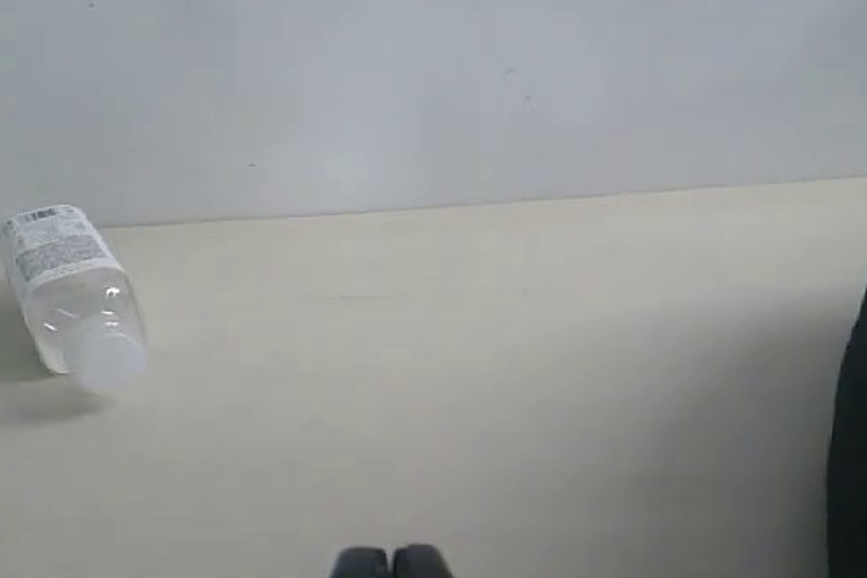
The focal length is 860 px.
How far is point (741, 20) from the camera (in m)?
0.58
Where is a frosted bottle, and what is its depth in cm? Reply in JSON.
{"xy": [69, 281], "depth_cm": 44.0}
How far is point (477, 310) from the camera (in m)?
0.53
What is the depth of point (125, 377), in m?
0.47
